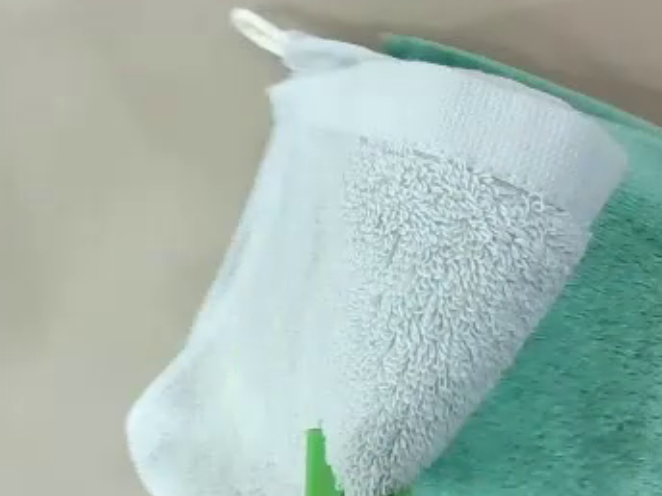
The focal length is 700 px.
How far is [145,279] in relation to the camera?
34.2 centimetres

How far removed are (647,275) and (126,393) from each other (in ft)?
0.88

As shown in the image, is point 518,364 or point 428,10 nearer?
point 518,364

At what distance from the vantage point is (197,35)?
314 mm

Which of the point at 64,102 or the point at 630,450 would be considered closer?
the point at 630,450

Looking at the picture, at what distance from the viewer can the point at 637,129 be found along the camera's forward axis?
21.7cm

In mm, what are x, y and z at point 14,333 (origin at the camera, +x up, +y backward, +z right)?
(-51, -398, -195)

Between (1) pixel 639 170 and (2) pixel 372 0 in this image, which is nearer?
(1) pixel 639 170

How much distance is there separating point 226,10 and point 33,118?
141 millimetres

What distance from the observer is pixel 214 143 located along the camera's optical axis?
1.033 feet

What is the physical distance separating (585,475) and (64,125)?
308 mm

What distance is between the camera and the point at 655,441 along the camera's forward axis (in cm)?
21.1

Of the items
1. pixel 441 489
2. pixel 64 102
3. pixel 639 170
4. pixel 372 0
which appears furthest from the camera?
pixel 64 102

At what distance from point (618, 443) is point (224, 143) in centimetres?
20.8

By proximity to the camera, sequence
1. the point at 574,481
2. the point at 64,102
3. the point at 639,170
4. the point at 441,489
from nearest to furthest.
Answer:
the point at 639,170, the point at 574,481, the point at 441,489, the point at 64,102

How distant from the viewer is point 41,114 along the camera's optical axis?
0.37 metres

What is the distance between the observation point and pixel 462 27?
0.26 m

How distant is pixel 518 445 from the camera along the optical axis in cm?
23.7

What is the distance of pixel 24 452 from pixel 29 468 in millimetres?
11

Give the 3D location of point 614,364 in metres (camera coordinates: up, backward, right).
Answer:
(-0.038, -0.217, 0.094)

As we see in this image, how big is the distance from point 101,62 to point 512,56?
0.21m

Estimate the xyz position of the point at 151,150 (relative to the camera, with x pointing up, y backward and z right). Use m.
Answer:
(0.048, -0.333, -0.088)

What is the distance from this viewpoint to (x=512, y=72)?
0.802ft
